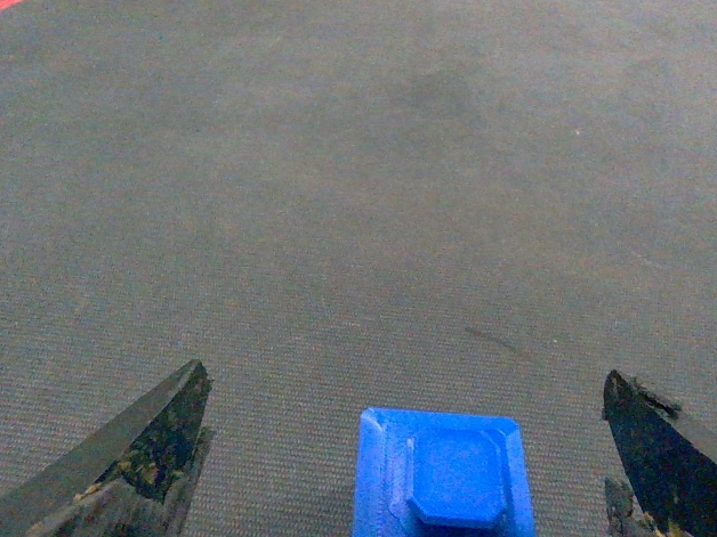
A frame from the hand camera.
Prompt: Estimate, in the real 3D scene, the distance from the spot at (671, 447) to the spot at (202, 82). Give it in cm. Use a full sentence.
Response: The estimated distance from the spot at (202, 82) to the spot at (671, 447) is 47.5cm.

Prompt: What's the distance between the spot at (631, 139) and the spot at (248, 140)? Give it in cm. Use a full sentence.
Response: The distance from the spot at (631, 139) to the spot at (248, 140) is 32.7cm.

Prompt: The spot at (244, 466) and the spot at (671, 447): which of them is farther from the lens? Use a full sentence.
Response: Ranking the spot at (244, 466) and the spot at (671, 447) by depth, the farther comes out as the spot at (244, 466).

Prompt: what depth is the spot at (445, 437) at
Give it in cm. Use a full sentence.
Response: The spot at (445, 437) has a depth from the camera of 10.6cm.

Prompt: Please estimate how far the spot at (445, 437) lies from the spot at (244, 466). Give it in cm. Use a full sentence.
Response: Measured in 3D, the distance from the spot at (445, 437) to the spot at (244, 466) is 11.1cm.

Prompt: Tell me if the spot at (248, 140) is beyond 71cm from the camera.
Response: no

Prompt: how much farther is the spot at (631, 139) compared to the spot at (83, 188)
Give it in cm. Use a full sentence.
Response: Along the optical axis, the spot at (631, 139) is offset behind the spot at (83, 188) by 7.7cm.

